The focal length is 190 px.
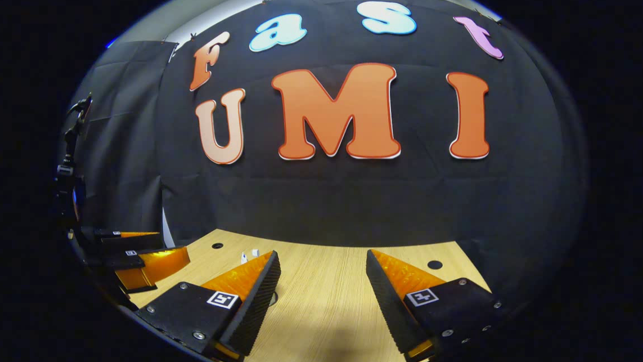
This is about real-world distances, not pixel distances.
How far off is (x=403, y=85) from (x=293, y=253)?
0.70 meters

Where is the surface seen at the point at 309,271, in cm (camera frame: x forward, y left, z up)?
(49.5, 3.7, -31.7)

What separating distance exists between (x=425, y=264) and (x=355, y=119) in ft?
1.78

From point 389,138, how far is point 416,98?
6.12 inches

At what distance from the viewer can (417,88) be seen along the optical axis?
38.1cm

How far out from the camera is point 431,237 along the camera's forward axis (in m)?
0.52

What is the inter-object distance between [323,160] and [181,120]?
72.6 cm

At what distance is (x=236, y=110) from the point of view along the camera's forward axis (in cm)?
53.6

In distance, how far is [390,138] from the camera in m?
0.45

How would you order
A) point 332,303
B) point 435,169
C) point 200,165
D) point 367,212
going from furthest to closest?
point 200,165, point 367,212, point 435,169, point 332,303

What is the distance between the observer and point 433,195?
470 mm

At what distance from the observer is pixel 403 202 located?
50.3cm

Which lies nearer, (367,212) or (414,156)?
(414,156)

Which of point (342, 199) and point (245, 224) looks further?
point (245, 224)

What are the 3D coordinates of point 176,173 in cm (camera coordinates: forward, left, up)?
(63.7, 66.9, 3.3)

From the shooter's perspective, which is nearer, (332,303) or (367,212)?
(332,303)

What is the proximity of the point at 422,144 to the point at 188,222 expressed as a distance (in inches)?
39.44

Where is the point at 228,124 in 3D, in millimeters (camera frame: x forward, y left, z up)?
(564, 340, 233)

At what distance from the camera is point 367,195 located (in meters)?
0.52

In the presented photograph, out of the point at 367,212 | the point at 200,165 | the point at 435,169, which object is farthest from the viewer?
the point at 200,165

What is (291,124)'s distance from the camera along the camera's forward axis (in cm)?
50.3

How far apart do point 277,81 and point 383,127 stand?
35.5cm

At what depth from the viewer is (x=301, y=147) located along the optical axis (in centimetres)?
52.0
